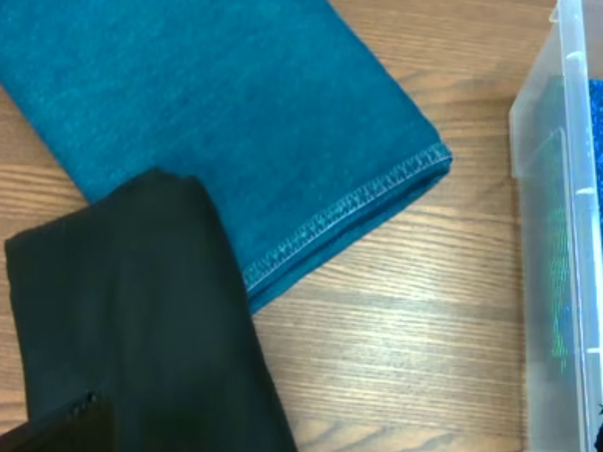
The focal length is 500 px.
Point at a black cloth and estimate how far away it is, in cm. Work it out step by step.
Position in the image: (133, 322)
Edge pixels: (27, 410), (256, 337)
Span in the image = √((256 − 27)² + (410 − 337)²) = 240 px
Real span ≈ 14.6 cm
Distance = focal length × real span ÷ span in the image = 500 × 14.6 ÷ 240 = 30.4 cm
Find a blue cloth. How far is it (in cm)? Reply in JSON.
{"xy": [192, 70], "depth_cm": 34.7}
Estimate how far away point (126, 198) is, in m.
0.285
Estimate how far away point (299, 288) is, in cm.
36.7
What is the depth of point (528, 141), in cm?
37.8
